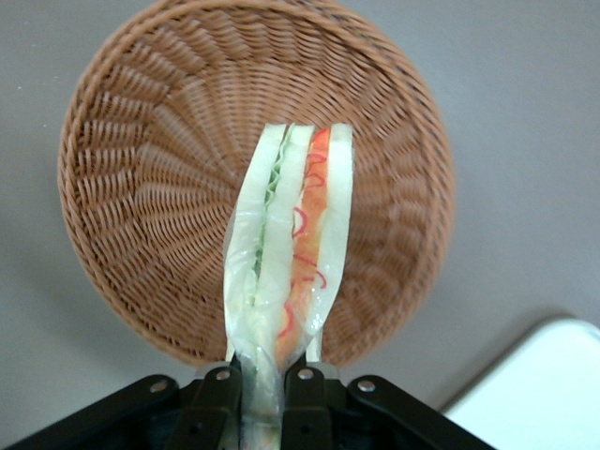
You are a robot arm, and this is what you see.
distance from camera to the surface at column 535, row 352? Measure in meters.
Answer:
0.322 meters
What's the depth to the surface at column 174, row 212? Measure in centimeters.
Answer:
31.4 centimeters
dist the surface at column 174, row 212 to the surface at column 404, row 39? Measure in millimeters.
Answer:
231 millimeters
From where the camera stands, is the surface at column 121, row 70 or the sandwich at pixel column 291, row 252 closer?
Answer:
the sandwich at pixel column 291, row 252
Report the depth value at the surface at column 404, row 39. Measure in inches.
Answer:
10.8 inches
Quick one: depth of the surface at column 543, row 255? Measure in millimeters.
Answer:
302 millimeters
